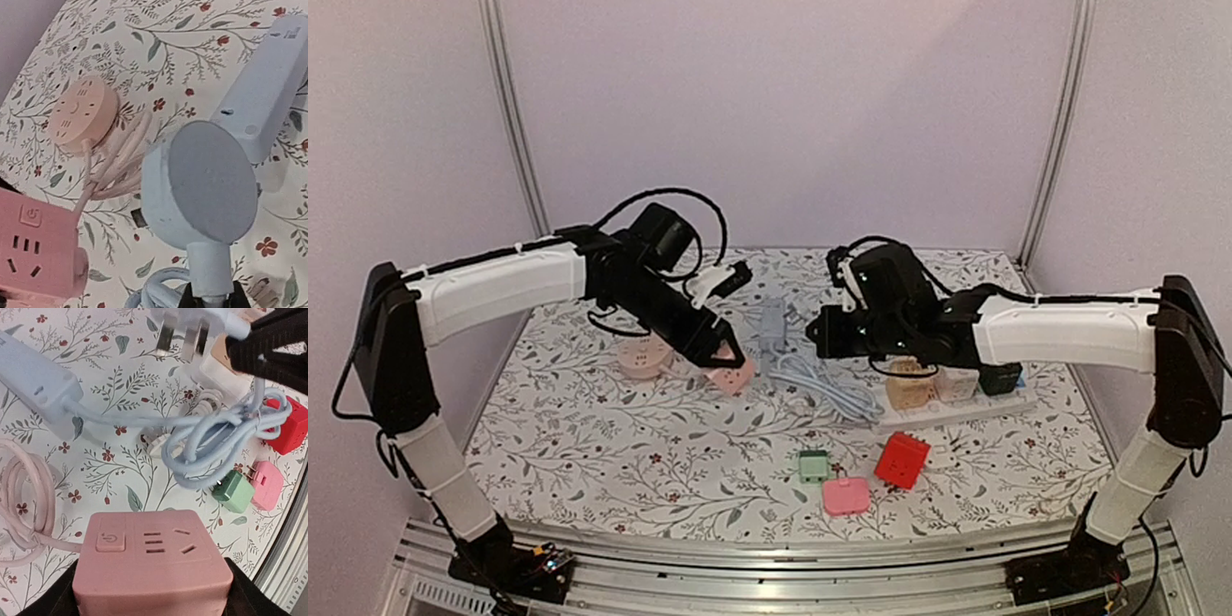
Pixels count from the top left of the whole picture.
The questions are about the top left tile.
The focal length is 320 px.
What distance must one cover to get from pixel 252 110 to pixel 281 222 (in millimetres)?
98

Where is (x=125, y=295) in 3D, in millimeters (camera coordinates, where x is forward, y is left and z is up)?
(295, 32, -138)

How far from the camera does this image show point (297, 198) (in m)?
0.240

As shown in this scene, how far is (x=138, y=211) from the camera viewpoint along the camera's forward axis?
0.321m

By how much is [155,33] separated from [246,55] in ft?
0.490

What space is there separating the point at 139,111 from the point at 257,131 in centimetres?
19.8

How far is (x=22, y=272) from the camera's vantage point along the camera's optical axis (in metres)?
0.153

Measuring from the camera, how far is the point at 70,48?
52.8 cm

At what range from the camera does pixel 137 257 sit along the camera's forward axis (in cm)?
30.3

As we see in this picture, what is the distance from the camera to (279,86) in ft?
0.705

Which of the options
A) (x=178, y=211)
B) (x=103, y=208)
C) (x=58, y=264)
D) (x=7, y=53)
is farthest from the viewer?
(x=7, y=53)

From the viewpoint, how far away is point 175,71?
0.366 metres

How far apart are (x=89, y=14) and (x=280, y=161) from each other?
45.0 centimetres

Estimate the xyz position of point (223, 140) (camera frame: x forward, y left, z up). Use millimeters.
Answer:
(99, -22, 4)

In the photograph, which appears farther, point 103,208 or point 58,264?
point 103,208

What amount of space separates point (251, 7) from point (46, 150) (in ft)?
1.108

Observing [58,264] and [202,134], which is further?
[58,264]

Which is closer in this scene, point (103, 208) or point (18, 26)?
point (103, 208)

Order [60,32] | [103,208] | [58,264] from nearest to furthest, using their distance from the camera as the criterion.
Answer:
[58,264], [103,208], [60,32]

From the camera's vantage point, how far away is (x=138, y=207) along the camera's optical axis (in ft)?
1.061

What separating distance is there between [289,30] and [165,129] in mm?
163

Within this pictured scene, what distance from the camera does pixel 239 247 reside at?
25.2 centimetres

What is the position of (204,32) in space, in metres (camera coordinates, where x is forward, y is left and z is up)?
(0.367, -0.059, 0.148)
